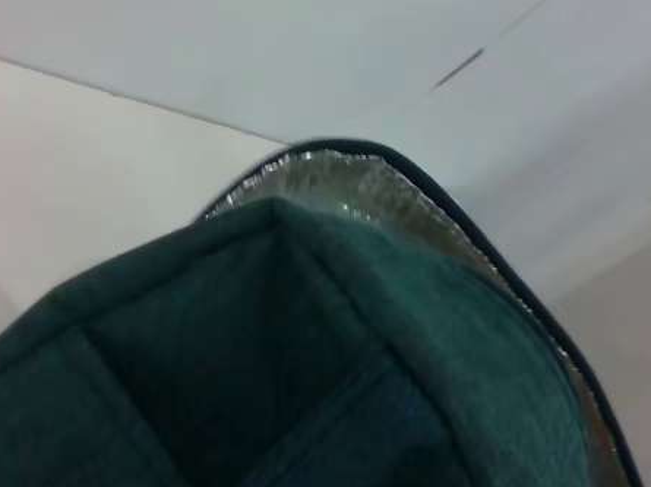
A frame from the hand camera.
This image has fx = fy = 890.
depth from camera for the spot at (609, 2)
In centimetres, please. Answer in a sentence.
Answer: Along the camera's viewing axis, the spot at (609, 2) is 69.0 cm out.
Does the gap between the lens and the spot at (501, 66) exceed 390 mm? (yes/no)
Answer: yes
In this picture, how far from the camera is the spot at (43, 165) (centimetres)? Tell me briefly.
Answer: The spot at (43, 165) sits 43.3 cm from the camera.
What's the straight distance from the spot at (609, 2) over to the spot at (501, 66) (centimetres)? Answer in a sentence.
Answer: The vector from the spot at (609, 2) to the spot at (501, 66) has a length of 9.3 cm.
